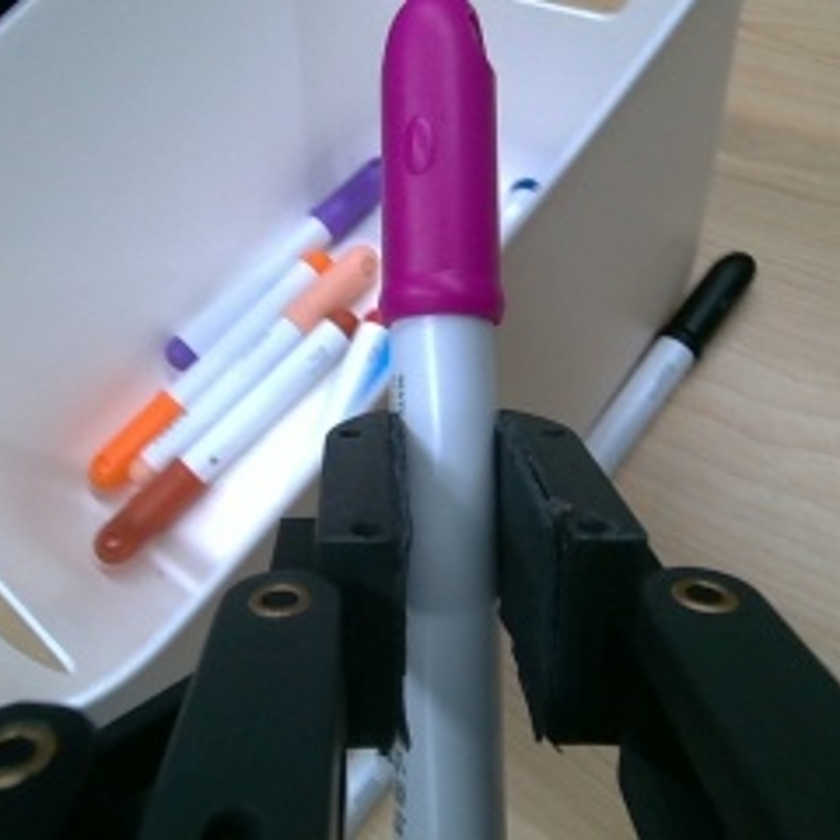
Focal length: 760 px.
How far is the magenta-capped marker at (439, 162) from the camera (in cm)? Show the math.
True size ≈ 1.4 cm
Edge pixels: (386, 162), (495, 162)
Size in the image = 495 − 386 = 109 px
Depth = focal length × true size ÷ size in the image = 760 × 1.4 ÷ 109 = 9.8 cm
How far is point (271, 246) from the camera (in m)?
0.333
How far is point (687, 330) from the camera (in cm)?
26.5
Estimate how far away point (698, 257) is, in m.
0.294
